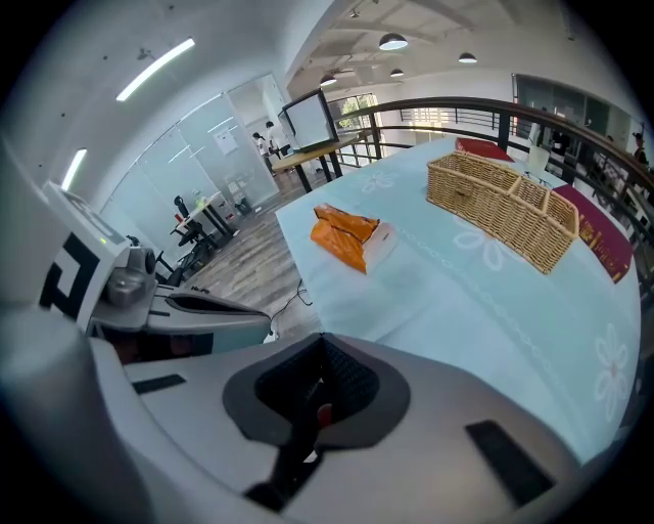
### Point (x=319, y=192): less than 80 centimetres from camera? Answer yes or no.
Yes.

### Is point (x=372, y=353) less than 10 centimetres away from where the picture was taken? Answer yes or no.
Yes.

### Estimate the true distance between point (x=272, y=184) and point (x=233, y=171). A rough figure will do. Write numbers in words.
Eighty-six centimetres.

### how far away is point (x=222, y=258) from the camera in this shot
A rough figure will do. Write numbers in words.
Two hundred seventeen centimetres.

